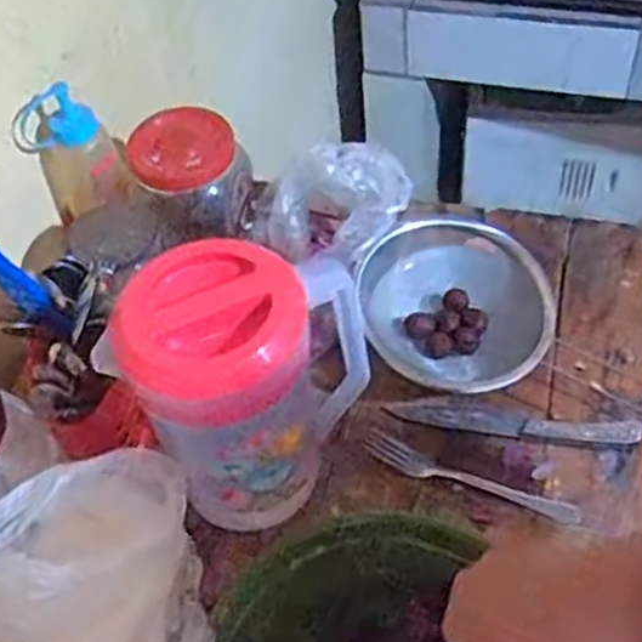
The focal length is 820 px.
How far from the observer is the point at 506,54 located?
4.953ft

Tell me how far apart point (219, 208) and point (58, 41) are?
0.762ft

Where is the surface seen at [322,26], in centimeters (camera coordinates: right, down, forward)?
(0.3, -81.5, 220.4)

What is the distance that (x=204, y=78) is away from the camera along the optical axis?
2254mm

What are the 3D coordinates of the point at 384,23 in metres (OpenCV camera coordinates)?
(0.122, -0.577, 1.546)

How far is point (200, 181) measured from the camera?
778 millimetres

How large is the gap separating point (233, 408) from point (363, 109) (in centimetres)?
136.6

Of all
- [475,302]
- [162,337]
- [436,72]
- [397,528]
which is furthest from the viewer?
[436,72]

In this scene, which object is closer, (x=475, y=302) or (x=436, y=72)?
(x=475, y=302)

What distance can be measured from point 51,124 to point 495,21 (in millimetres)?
946

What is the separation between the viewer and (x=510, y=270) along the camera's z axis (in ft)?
2.393

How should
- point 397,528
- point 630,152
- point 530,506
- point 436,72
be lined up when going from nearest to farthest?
point 397,528, point 530,506, point 436,72, point 630,152

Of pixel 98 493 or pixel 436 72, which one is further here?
pixel 436 72

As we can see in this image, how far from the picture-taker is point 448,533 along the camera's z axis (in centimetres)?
59.0

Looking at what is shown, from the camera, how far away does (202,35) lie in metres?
2.171

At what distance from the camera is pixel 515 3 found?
1.426m

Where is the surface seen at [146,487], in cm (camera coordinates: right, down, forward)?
(-11.7, 10.9, 56.3)

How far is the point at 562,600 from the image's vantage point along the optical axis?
0.422 m

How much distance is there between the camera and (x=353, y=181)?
747mm

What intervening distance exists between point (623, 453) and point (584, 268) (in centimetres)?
19.8

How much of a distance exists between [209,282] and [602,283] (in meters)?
0.438

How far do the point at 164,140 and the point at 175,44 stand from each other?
0.329 metres

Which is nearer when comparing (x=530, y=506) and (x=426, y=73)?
(x=530, y=506)
